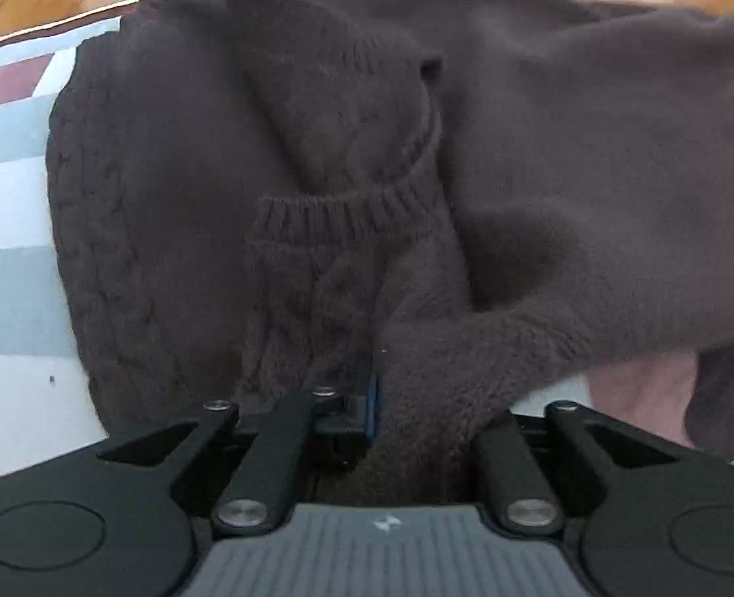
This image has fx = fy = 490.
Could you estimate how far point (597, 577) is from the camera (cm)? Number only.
5.1
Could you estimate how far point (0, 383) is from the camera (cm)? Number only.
17.3
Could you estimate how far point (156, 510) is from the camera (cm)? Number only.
6.3
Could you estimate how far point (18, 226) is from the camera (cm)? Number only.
20.2
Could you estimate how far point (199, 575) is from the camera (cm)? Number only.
5.3
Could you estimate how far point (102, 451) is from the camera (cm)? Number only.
7.6
